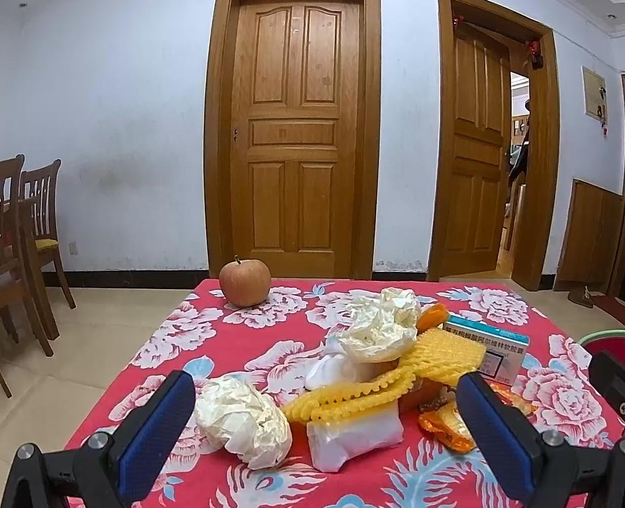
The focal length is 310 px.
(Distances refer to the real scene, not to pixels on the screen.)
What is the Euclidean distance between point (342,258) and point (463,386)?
Best guess: 6.2 feet.
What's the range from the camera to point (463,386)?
0.3 feet, roughly.
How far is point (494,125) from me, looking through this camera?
It's 6.3 feet away.
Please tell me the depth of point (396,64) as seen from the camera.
I'd say 4.8 feet.
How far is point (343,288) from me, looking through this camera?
That's 1.6 feet.
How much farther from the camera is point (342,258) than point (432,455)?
Approximately 5.9 feet.
